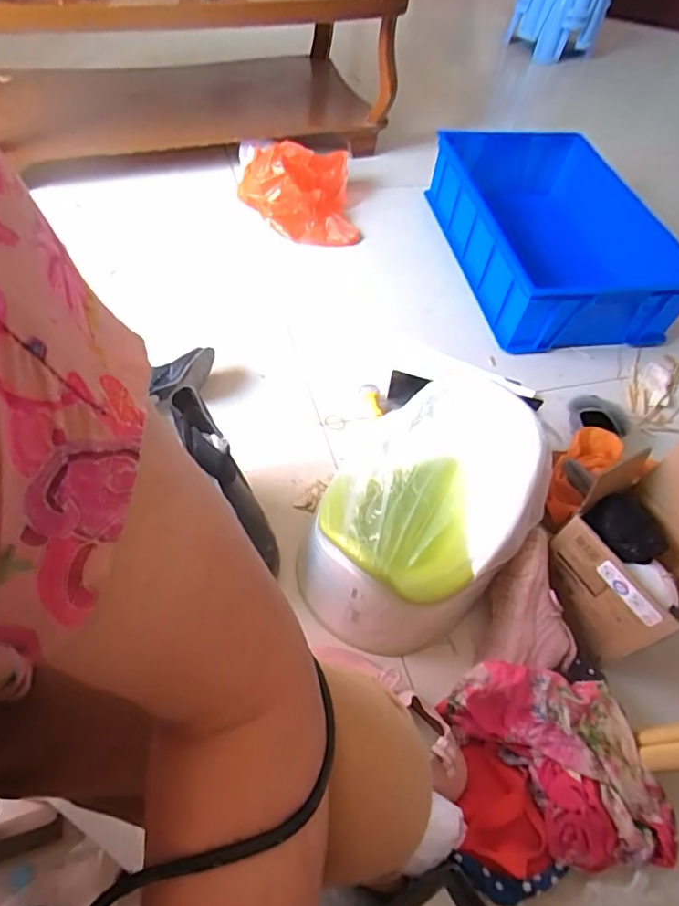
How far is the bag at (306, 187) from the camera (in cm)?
138.3
